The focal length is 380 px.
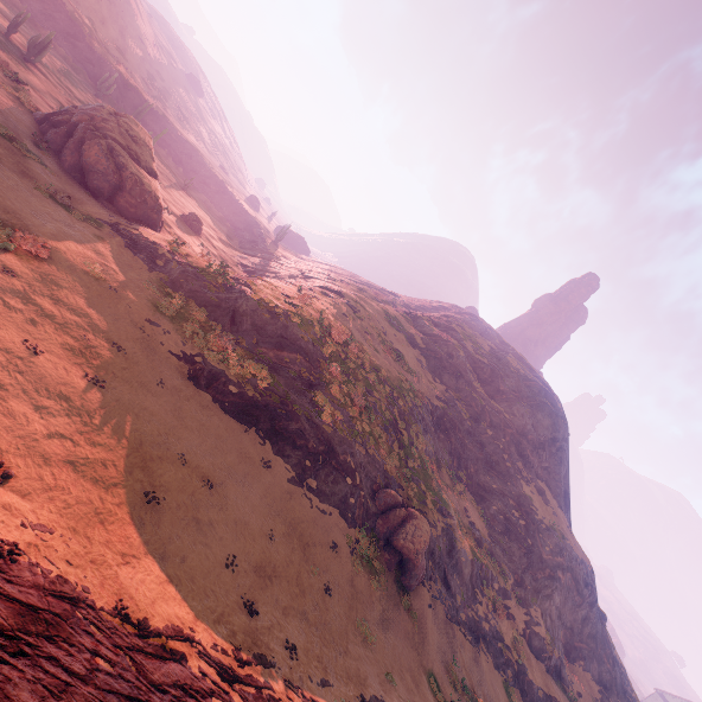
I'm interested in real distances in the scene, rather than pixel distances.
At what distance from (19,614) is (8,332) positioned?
9660 millimetres

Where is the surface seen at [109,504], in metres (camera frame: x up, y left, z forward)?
(-4.48, 7.03, 11.06)

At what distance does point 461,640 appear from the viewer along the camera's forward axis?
24.5 metres

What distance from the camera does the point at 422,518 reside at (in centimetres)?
2459

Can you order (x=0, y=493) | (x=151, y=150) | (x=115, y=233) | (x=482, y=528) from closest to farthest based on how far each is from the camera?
(x=0, y=493)
(x=115, y=233)
(x=151, y=150)
(x=482, y=528)

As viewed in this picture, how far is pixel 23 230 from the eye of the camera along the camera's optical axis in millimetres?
16181

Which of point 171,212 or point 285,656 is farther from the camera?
point 171,212

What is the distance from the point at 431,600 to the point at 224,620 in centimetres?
1722

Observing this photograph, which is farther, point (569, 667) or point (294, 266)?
point (294, 266)

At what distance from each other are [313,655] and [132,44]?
298ft

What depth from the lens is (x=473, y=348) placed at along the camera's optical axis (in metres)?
57.1

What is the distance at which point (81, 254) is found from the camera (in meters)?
18.7

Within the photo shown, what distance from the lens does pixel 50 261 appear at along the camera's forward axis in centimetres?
1661

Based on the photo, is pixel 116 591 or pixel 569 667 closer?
pixel 116 591

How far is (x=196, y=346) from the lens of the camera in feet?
67.1

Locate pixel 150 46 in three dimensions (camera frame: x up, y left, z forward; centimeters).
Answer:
(5836, 3853, 7302)

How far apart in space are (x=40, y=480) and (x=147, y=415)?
17.2 ft

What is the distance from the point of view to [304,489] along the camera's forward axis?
2040 centimetres

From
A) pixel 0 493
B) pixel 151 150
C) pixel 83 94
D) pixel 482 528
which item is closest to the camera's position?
pixel 0 493

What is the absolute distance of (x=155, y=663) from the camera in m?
7.88

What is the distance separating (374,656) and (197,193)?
6778 centimetres

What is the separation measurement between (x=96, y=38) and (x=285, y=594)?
76740mm

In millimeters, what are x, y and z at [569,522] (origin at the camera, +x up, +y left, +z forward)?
(-23865, -30498, 52750)
